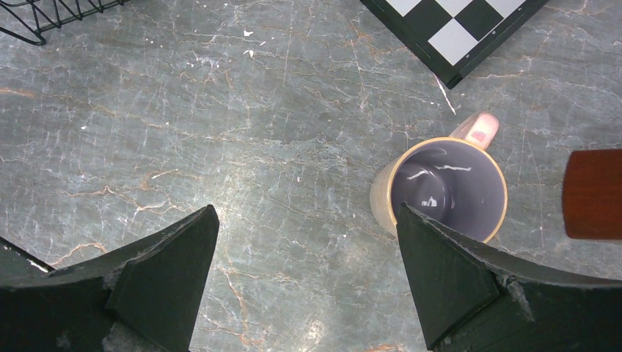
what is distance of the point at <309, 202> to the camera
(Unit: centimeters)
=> Roughly 35.2 centimeters.
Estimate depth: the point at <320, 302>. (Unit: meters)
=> About 0.342 meters.
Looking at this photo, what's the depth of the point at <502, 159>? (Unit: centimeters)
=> It's 34.0 centimeters away.
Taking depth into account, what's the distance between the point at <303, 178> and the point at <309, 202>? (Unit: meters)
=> approx 0.028 meters
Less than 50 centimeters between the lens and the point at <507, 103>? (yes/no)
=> yes
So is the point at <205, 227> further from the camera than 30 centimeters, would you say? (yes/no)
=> no
